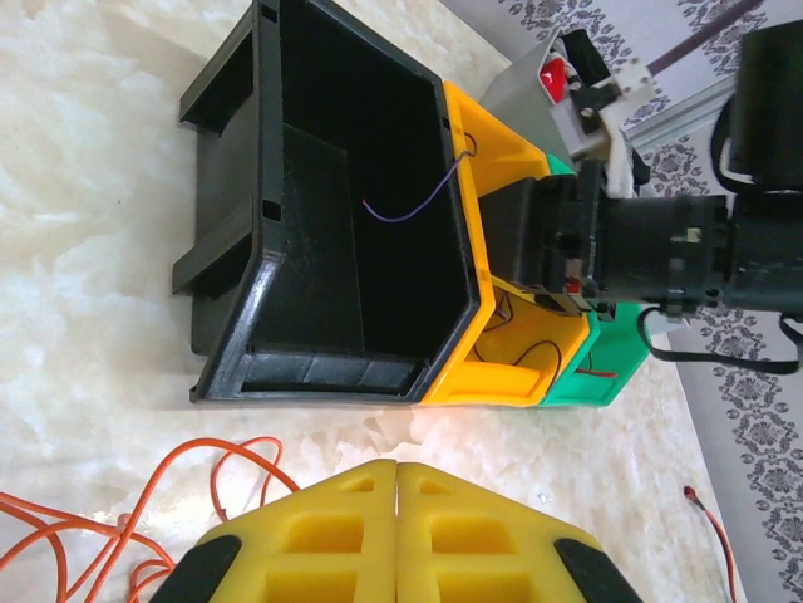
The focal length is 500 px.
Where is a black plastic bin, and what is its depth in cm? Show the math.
Position in the image: (324, 302)
Edge pixels: (198, 199), (461, 201)
Apparent span = sqrt((461 - 198)^2 + (201 - 199)^2) = 263 px
Physical span ≈ 13.0 cm
Depth = focal length * physical span / apparent span = 500 * 13.0 / 263 = 24.7 cm
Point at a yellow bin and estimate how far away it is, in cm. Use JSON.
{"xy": [508, 351], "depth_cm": 35.4}
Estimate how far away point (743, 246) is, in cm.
21.7
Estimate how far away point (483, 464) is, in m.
0.331
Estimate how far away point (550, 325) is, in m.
0.337
